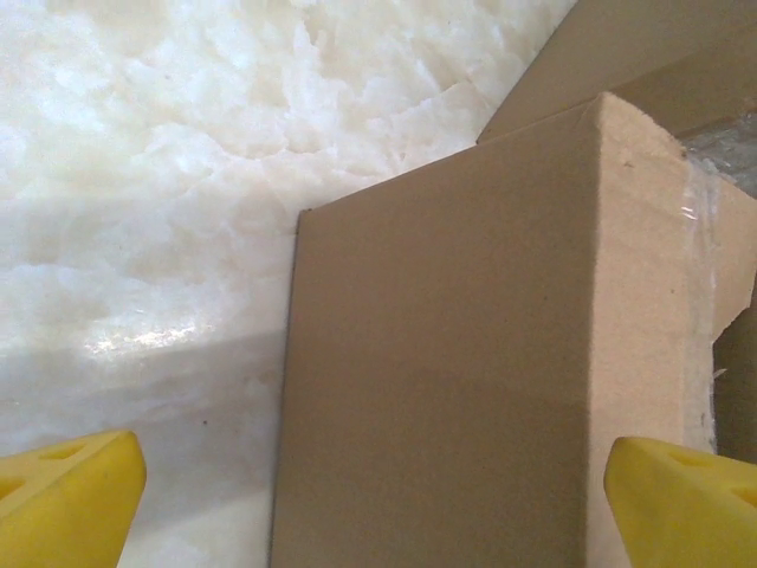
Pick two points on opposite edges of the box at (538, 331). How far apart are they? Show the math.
True span ≈ 17.1 cm
Edge pixels: (290, 312), (710, 345)
Span in pixels = √((710 − 290)² + (345 − 312)²) = 421 px
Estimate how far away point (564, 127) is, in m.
0.117
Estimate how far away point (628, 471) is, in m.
0.087
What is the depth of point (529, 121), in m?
0.286
